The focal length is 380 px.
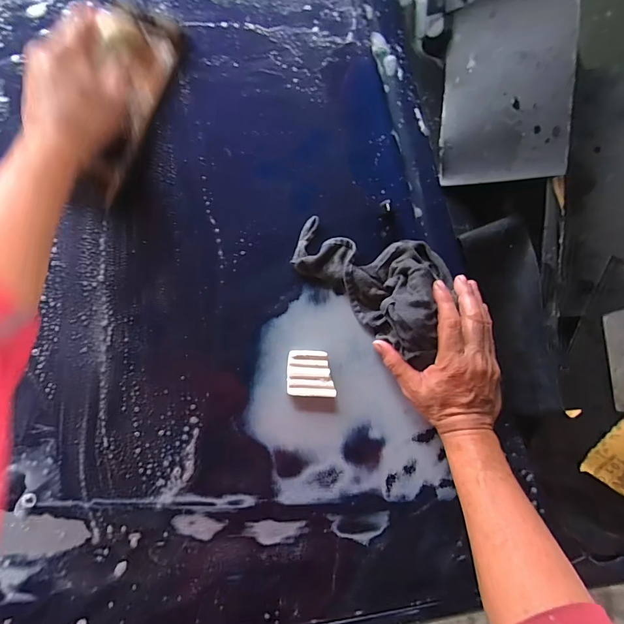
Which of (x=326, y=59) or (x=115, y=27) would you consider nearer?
(x=115, y=27)

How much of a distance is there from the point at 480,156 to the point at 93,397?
55.1 cm

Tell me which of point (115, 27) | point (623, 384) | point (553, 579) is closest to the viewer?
point (553, 579)

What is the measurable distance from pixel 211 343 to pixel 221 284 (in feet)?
0.227

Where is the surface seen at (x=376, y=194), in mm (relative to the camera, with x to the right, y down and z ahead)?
(78, -142, 457)

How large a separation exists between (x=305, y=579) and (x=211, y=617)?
0.409ft

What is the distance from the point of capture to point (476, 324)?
0.403 m

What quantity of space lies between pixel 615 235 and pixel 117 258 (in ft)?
1.912

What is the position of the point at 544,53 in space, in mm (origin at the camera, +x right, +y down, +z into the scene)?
(273, -304, 444)

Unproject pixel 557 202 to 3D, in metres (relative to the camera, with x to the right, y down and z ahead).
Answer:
(0.286, -0.127, 0.441)

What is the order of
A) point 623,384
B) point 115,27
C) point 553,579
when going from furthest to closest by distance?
point 623,384, point 115,27, point 553,579

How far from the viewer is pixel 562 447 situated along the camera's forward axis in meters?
0.469

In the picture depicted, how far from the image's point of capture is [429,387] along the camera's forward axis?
0.405 meters

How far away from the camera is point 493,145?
47.1 cm

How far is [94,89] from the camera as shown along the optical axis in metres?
0.354

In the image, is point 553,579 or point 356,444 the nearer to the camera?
point 553,579

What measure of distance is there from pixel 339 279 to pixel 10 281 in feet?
0.973

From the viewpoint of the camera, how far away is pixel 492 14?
0.476 meters

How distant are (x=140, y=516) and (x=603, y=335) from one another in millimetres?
590

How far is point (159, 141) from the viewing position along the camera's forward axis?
0.445m

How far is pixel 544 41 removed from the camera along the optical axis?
17.47 inches

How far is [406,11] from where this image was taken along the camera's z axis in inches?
20.14
